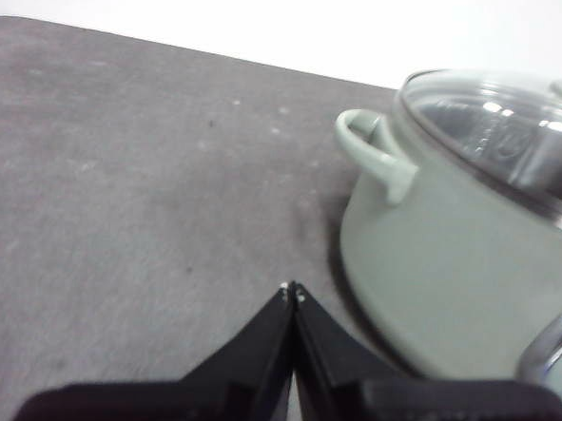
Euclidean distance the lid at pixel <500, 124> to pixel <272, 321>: 0.319 m.
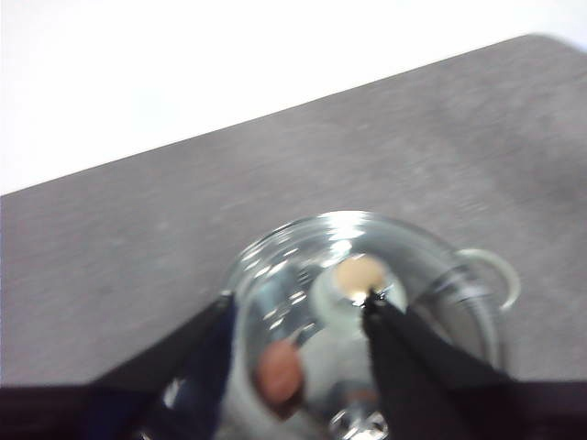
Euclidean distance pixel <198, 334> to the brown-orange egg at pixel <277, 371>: 0.271 m.
